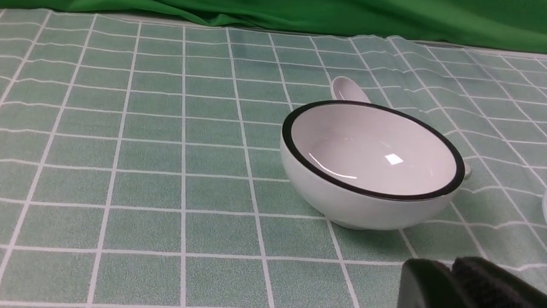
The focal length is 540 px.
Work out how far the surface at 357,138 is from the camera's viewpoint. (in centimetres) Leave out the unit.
39.4

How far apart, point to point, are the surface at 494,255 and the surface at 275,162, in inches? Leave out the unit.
6.4

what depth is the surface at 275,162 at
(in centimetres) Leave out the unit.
41.1

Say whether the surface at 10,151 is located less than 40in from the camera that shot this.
Yes

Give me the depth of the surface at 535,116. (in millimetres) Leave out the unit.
558

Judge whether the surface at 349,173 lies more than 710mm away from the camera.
No

